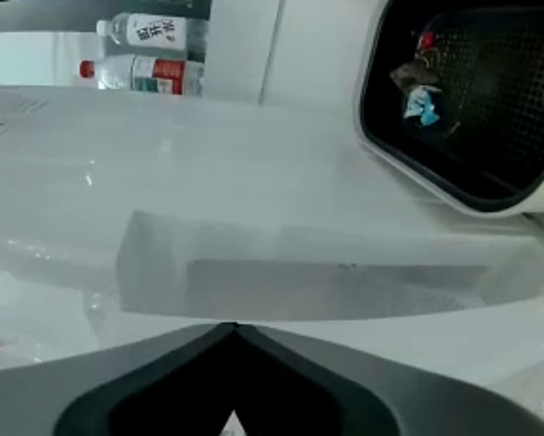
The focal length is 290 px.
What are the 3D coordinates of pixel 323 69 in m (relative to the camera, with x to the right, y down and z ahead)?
(0.074, -0.203, 0.363)

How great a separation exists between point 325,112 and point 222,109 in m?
0.154

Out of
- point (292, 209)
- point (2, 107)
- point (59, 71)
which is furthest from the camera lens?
point (59, 71)

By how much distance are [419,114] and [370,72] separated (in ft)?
0.243

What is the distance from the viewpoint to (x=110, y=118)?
0.243 m

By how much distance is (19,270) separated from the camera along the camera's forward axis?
0.119 metres

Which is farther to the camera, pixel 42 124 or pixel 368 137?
pixel 368 137

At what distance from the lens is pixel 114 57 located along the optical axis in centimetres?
41.6

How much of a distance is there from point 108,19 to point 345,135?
0.502 m

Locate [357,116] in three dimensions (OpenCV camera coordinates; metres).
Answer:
(0.103, -0.119, 0.324)

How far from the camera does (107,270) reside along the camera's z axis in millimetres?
126

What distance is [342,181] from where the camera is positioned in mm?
240

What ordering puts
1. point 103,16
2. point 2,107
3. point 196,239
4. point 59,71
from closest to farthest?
point 196,239 → point 2,107 → point 103,16 → point 59,71

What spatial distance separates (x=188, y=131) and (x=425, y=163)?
0.703ft

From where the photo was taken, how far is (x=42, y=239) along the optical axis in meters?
0.119

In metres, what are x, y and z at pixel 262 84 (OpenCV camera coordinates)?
(-0.012, -0.202, 0.406)

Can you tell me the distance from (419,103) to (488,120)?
8.2 cm

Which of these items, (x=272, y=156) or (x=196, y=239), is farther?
(x=272, y=156)

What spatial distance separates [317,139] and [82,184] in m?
0.235

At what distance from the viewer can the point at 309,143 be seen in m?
0.292

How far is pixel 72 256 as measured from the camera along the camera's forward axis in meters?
0.121

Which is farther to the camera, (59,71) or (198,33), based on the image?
(59,71)

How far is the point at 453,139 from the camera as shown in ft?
0.815
